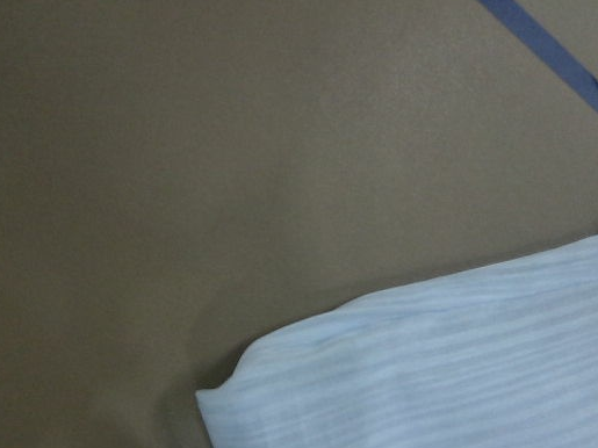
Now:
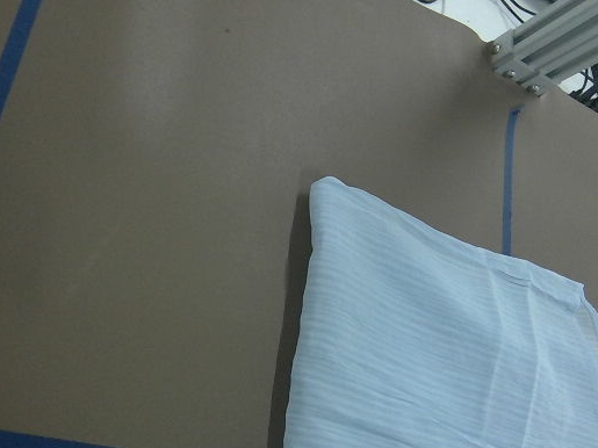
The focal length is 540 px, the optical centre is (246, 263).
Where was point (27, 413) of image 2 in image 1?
out of view
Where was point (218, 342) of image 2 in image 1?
out of view
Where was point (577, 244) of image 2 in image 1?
out of view
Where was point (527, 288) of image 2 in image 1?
out of view
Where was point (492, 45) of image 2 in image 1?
out of view
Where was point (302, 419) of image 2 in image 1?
out of view
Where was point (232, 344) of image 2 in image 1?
out of view
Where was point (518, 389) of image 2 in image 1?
out of view
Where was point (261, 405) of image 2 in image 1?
out of view
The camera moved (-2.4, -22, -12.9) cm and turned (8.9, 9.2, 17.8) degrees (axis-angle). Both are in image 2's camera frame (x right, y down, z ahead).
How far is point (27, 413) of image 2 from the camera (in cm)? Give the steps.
Same point in image 1: out of view, so can't triangulate
Estimated depth: about 27.0 cm
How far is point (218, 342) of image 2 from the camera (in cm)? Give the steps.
Same point in image 1: out of view, so can't triangulate
Estimated depth: about 32.3 cm
